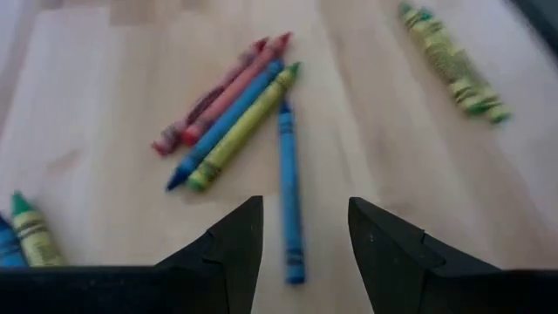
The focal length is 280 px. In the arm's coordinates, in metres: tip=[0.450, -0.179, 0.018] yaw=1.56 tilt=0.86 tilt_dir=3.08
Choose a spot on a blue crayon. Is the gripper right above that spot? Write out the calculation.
Blue crayon: pixel (289, 194)
Spot straight below the gripper: (302, 220)
Error right in the image ≈ -0.005 m
Error up in the image ≈ 0.012 m
Image right, in the arm's axes = (cos(yaw), sin(yaw)) = (cos(1.56), sin(1.56)) = (0.011, 1.000)
Image up, in the arm's axes = (-sin(yaw), cos(yaw)) = (-1.000, 0.011)
Move = error right * image right + error up * image up = -0.005 * (0.011, 1.000) + 0.012 * (-1.000, 0.011) = (-0.012, -0.005) m
Target = tip + move = (0.450, -0.179) + (-0.012, -0.005) = (0.438, -0.184) m
Length of the move = sqrt((-0.012)^2 + (-0.005)^2) = 0.013 m
Lined up (within 0.02 m)? 0.013 < 0.02, so yes
